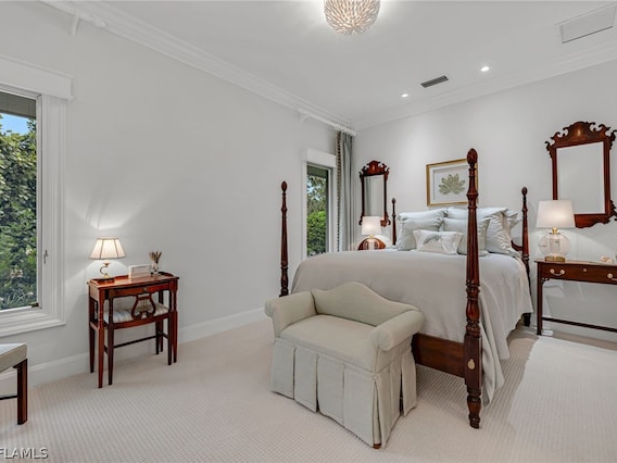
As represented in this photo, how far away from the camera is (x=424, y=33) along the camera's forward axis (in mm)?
2833

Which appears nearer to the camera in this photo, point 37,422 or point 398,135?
point 37,422

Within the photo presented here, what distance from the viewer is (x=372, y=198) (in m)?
4.99

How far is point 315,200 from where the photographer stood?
4.90m

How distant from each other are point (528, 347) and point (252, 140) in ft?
12.1

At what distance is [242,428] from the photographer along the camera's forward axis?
1.79m

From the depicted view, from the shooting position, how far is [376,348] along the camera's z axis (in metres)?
1.63

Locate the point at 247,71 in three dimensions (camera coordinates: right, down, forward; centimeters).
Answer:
(-70, -186, 358)

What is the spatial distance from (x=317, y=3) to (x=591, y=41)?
109 inches

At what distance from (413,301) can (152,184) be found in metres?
2.54

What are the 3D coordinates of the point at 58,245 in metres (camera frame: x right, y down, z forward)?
(-1.93, 0.10, 2.45)

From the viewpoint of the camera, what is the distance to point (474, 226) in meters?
1.80

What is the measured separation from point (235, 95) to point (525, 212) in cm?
364

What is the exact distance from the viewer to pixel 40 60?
2.38 meters

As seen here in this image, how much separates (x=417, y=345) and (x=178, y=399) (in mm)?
1650

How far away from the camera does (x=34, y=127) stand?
2419 millimetres

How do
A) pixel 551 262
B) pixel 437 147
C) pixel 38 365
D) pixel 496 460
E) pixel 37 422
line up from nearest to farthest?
pixel 496 460, pixel 37 422, pixel 38 365, pixel 551 262, pixel 437 147

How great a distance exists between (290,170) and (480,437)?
3.53 metres

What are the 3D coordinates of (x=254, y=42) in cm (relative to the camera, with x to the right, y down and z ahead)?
(-52, -185, 303)

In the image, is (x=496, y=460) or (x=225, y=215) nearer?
(x=496, y=460)

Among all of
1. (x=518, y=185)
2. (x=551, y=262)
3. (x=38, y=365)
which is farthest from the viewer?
(x=518, y=185)

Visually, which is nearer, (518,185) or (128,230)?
(128,230)

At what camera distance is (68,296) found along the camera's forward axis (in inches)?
98.0
